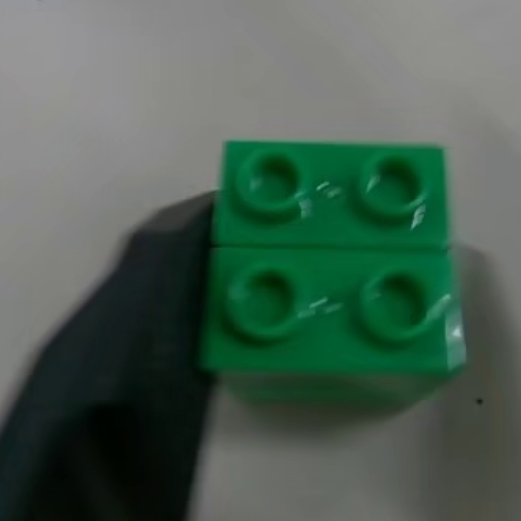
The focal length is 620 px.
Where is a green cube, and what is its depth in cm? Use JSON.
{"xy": [305, 324], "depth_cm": 8.2}
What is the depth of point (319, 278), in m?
0.085
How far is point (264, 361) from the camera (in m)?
0.080
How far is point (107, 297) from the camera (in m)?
0.075
